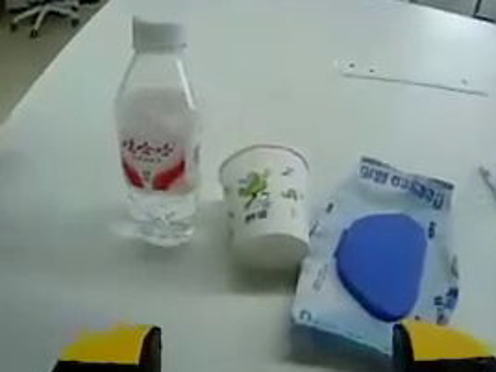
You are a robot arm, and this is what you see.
Operator: Sliding the blue tissue pack seen at (380, 267) toward the paper cup seen at (263, 178)? Push it left or right, as the camera sees it?
Options: left | right
Robot: left
Operator: If the picture were rotated 90 degrees clockwise, would the blue tissue pack seen at (380, 267) appear below or above the paper cup seen at (263, 178)?
Options: above | below
Robot: below
Operator: Sweeping your gaze up the frame from its lower edge, which would you notice first, the paper cup seen at (263, 178) or the blue tissue pack seen at (380, 267)?
Options: the blue tissue pack | the paper cup
Robot: the blue tissue pack
